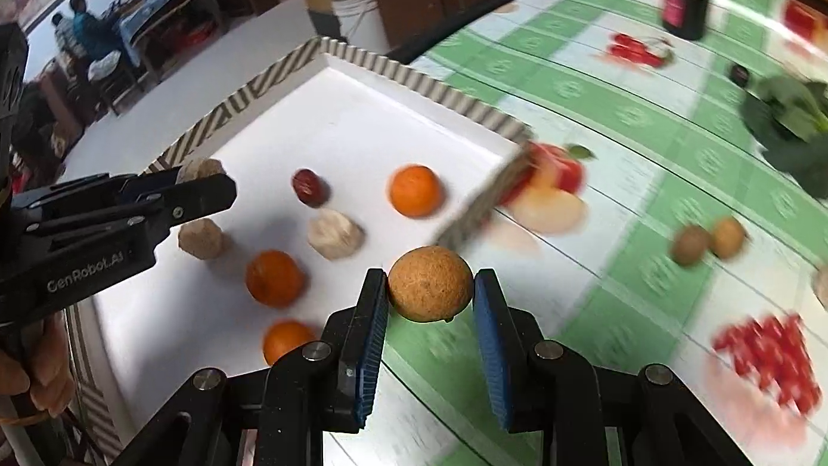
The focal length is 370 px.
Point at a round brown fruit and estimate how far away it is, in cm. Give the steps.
Pixel: (430, 284)
Edge pixels: (389, 287), (473, 281)
Apparent size = √((473 - 389)² + (287 - 281)²) = 84 px
Actual size ≈ 2.7 cm
Distance = focal length · actual size / apparent size = 370 · 2.7 / 84 = 11.9 cm
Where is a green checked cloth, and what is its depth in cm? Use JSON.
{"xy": [600, 98], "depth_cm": 25.8}
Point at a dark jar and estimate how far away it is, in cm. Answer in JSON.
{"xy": [684, 9], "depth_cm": 27.2}
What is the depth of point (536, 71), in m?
0.295
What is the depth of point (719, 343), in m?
0.130
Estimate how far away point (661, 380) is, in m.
0.060
